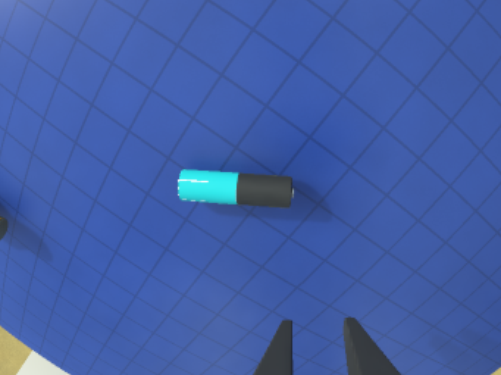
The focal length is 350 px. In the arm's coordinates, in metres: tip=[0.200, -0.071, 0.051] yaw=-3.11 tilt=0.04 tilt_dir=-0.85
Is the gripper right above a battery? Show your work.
Battery: at (235, 188)
Spot straight below the gripper: (311, 235)
Error right in the picture ≈ -0.033 m
Error up in the picture ≈ 0.032 m
Picture right, in the arm's axes = (cos(yaw), sin(yaw)) = (cos(-3.11), sin(-3.11)) = (-1.000, -0.032)
Picture up, in the arm's axes = (-sin(yaw), cos(yaw)) = (0.032, -1.000)
Move = error right × picture right + error up × picture up = -0.033 × (-1.000, -0.032) + 0.032 × (0.032, -1.000) = (0.034, -0.031) m
Target = tip + move = (0.200, -0.071) + (0.034, -0.031) = (0.234, -0.102) m
Length of the move = √(0.034² + (-0.031)²) = 0.046 m
Lined up (within 0.02 m)? 0.046 ≥ 0.02, so no
